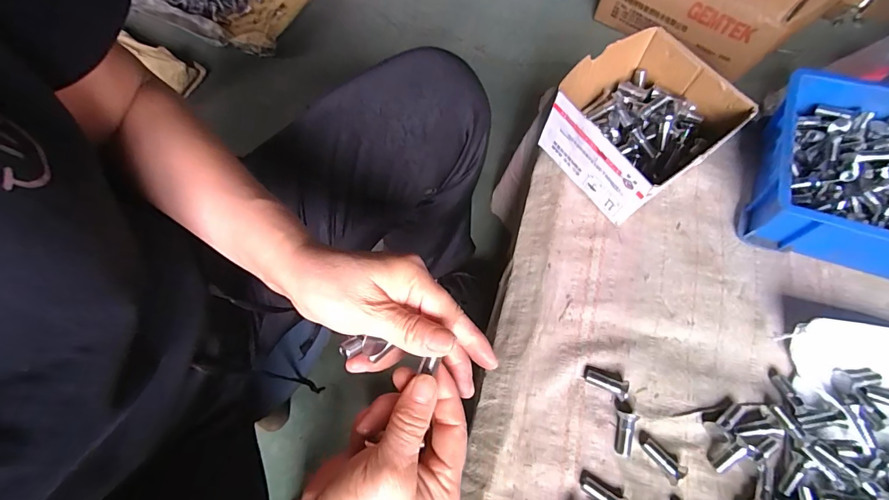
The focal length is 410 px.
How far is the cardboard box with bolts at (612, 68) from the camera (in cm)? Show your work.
Edge pixels: (570, 178), (700, 58)
Actual size ≈ 18.4 cm
Size in the image = √((700 − 570)² + (178 − 58)²) = 177 px
Distance from the camera = focal length × actual size ÷ size in the image = 410 × 18.4 ÷ 177 = 42.6 cm
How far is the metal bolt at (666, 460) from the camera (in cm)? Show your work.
Edge pixels: (644, 441), (684, 478)
Actual size ≈ 4.4 cm
Size in the image = √((684 − 644)² + (478 − 441)²) = 54 px
Distance from the camera = focal length × actual size ÷ size in the image = 410 × 4.4 ÷ 54 = 33.4 cm
